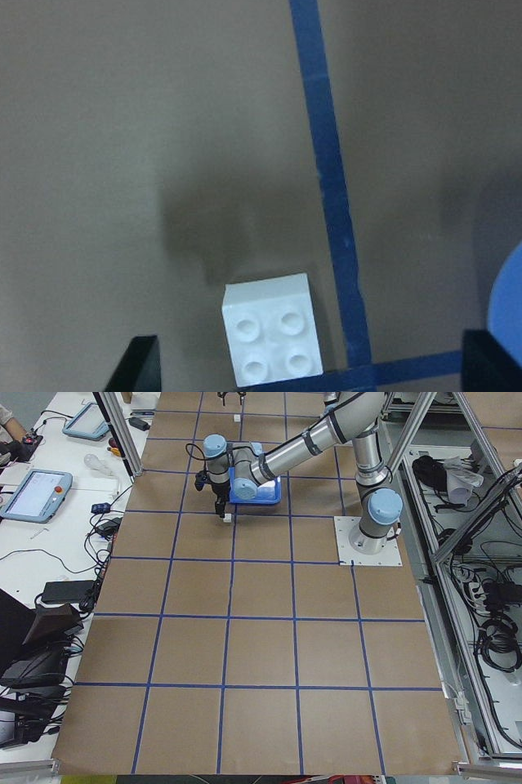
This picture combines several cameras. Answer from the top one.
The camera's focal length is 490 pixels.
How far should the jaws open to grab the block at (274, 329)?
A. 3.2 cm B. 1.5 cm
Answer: A
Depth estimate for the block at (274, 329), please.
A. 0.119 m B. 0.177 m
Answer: B
